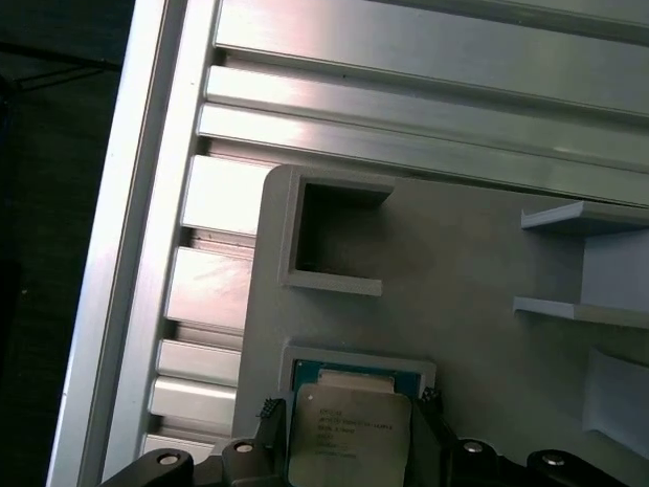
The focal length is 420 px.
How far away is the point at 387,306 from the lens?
0.554ft

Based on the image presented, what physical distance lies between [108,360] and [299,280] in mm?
104

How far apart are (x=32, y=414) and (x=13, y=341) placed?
0.181 meters

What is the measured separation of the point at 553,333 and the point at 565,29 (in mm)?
134

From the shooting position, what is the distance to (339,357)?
15.6 cm

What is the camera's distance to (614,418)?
15.5cm

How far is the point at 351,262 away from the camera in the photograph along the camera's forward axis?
0.558ft

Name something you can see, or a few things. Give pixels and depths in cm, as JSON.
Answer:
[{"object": "cpu", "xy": [349, 436], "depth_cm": 14.7}]

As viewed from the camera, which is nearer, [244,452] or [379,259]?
[244,452]

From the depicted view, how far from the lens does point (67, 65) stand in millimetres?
971

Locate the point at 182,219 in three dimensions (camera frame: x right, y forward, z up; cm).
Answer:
(-6.1, 17.8, 1.0)

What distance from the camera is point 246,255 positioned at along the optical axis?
0.584 feet

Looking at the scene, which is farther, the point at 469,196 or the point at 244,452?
the point at 469,196

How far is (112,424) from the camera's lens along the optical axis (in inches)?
6.78

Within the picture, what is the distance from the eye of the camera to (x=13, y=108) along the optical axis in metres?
1.033

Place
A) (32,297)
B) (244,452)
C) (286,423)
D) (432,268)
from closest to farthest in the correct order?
(244,452) < (286,423) < (432,268) < (32,297)

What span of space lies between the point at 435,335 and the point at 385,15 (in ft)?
0.458

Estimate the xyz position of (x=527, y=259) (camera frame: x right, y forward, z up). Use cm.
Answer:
(8.3, 17.0, -0.6)
